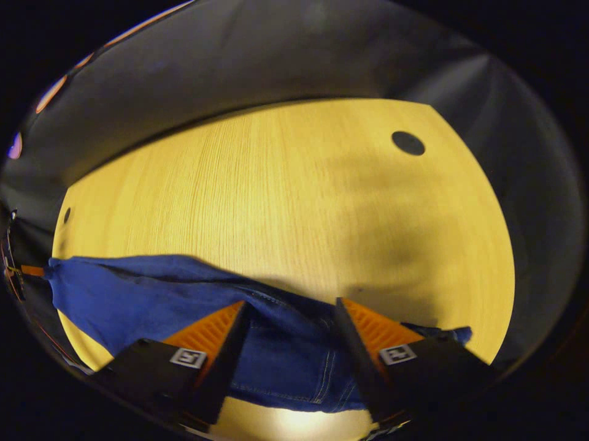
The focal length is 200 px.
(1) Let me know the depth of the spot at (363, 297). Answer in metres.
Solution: 0.169 m
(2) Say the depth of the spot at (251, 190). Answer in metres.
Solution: 0.218 m
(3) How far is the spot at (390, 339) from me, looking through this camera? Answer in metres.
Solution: 0.082 m
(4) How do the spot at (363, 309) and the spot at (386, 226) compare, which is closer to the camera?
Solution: the spot at (363, 309)
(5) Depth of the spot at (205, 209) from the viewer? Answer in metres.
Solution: 0.216 m
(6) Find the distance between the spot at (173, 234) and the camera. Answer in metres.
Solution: 0.210 m
